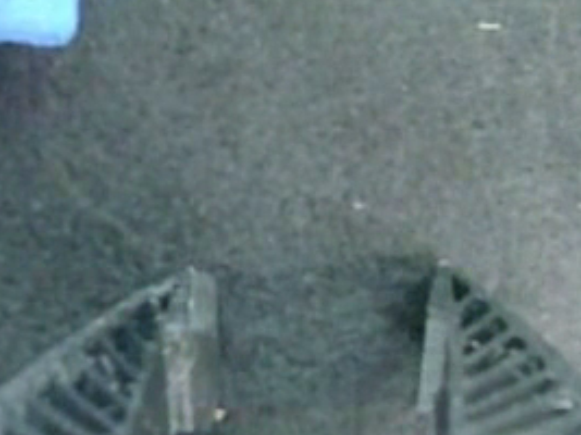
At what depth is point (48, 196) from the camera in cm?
12.2

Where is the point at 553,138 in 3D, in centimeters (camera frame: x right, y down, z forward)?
(3.3, -1.0, 12.4)

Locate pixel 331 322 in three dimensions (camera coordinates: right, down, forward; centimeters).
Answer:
(0.5, 1.3, 12.4)

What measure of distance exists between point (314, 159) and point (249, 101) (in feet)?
0.036

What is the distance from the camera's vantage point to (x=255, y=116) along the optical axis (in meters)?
0.121

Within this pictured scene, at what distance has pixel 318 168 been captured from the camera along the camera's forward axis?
12.2 centimetres

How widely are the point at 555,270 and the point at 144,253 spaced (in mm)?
52

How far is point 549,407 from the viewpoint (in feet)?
0.348

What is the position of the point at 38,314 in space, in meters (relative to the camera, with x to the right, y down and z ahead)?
(-0.032, 0.012, 0.126)

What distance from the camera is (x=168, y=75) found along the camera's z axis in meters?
0.120

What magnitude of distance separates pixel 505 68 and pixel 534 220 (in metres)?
0.020

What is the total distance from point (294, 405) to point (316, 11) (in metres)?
0.049

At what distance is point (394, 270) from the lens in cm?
12.4

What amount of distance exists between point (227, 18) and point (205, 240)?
28mm

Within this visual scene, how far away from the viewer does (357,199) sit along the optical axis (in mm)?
123

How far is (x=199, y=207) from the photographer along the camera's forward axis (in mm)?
122

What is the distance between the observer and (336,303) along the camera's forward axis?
12.4cm
